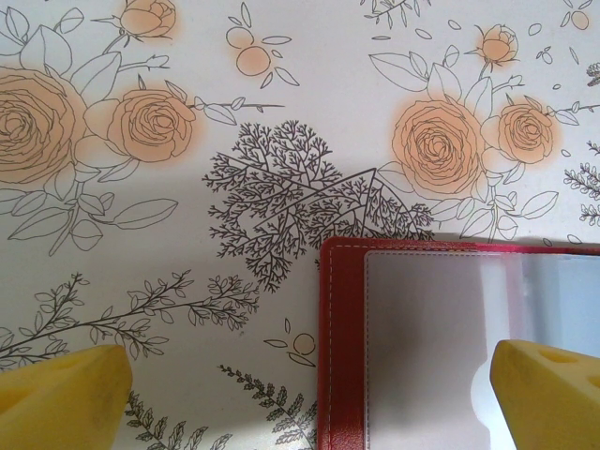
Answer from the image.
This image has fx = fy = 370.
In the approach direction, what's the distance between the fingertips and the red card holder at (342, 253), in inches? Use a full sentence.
Measured along the approach axis, the fingertips are short of the red card holder at (342, 253) by 1.5 inches.
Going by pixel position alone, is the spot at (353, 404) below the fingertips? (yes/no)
Yes.
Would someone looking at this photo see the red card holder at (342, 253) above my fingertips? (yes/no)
Yes.
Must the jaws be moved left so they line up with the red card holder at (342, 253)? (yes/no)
no
